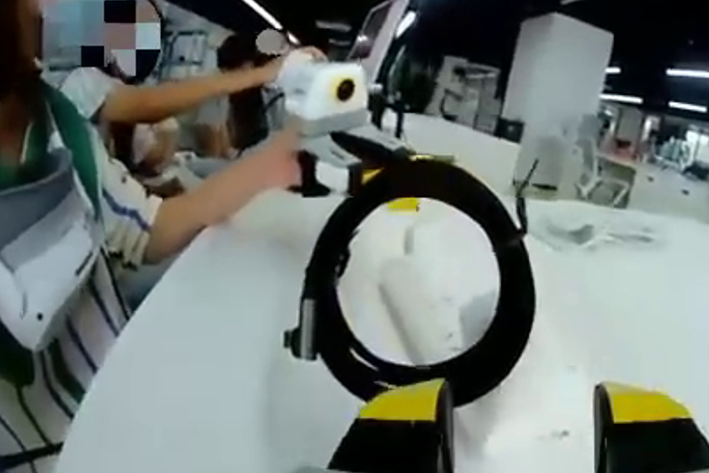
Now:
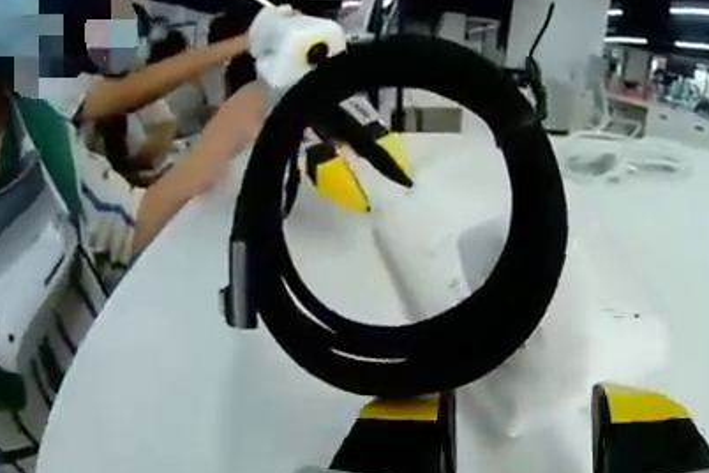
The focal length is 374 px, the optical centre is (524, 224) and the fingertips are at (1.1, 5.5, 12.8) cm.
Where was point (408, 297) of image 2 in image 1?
[406, 340]
